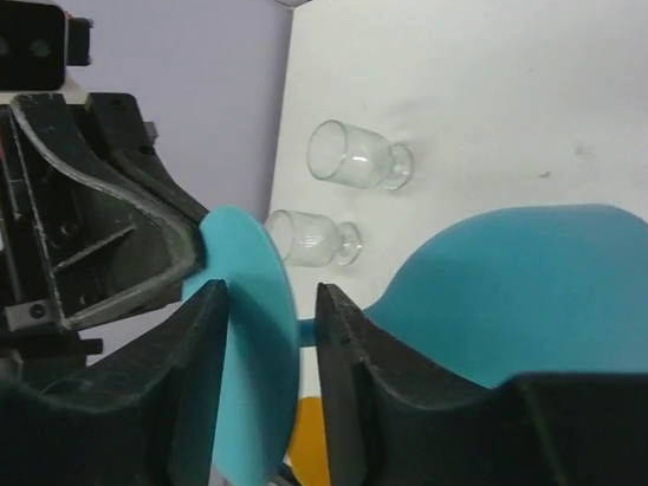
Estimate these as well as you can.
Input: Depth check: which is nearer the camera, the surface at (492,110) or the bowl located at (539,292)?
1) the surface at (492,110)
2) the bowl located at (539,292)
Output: 2)
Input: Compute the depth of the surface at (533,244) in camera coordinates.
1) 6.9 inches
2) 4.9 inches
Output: 1)
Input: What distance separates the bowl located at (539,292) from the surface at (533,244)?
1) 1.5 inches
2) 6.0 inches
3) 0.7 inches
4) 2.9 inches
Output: 3)
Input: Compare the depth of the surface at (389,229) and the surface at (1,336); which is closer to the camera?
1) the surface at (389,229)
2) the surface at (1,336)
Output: 2)
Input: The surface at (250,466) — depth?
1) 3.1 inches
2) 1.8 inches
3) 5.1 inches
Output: 3)
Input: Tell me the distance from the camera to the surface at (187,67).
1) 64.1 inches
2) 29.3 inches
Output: 2)
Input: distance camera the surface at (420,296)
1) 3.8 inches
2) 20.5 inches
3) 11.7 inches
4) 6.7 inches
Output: 4)
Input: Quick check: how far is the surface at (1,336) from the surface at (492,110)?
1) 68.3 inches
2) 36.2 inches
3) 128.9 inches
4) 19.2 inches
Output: 4)
